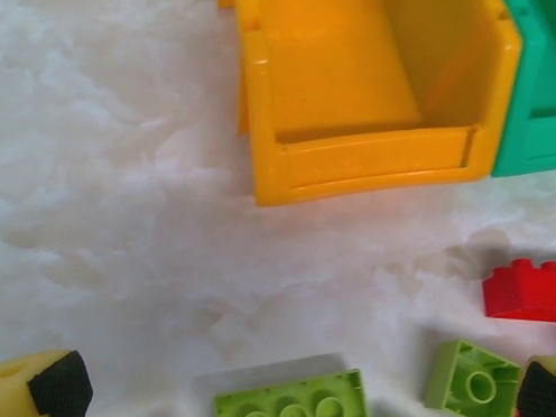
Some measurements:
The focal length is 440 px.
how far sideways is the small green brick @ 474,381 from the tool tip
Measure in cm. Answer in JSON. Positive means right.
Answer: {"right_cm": 7.7}
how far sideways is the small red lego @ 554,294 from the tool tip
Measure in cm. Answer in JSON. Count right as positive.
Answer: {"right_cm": 11.7}
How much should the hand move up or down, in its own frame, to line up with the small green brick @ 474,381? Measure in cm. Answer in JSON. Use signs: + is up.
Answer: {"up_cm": -8.1}
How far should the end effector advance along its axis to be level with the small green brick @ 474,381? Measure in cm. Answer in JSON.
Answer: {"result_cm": 7.4}
